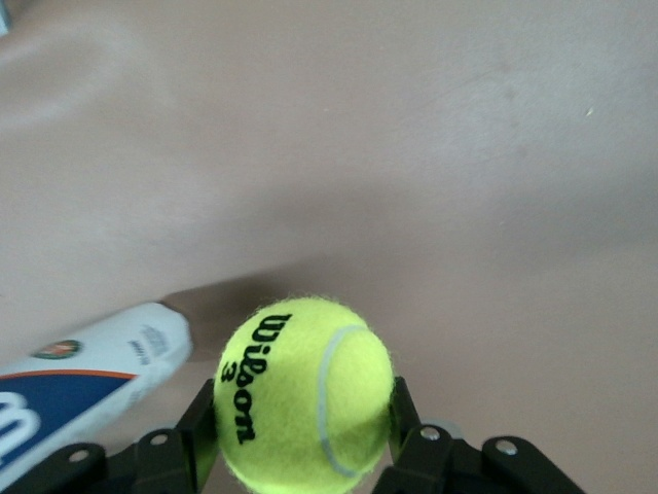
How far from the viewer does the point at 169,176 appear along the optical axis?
1.199 ft

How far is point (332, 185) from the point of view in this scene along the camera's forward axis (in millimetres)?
348

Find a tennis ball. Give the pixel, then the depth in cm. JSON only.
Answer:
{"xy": [305, 396], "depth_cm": 11.5}

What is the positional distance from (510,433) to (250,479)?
33.7 centimetres

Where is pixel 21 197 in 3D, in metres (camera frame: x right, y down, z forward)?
(-0.306, -0.051, 0.388)

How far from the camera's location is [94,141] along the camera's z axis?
36.8 cm

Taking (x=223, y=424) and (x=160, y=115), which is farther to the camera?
(x=160, y=115)

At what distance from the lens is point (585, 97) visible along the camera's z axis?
0.309 meters

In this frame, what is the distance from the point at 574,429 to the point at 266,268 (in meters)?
0.320

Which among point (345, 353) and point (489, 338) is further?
point (489, 338)

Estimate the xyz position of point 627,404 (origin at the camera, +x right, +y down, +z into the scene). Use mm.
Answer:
(264, 139, 351)

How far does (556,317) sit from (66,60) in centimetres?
49.4

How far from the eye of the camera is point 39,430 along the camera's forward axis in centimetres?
23.1

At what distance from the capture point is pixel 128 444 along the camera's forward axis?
0.429 m

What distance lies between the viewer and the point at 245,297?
0.379 meters

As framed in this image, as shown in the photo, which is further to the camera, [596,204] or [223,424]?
[596,204]

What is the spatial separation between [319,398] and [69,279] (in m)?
0.386

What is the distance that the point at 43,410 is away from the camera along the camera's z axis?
0.768ft
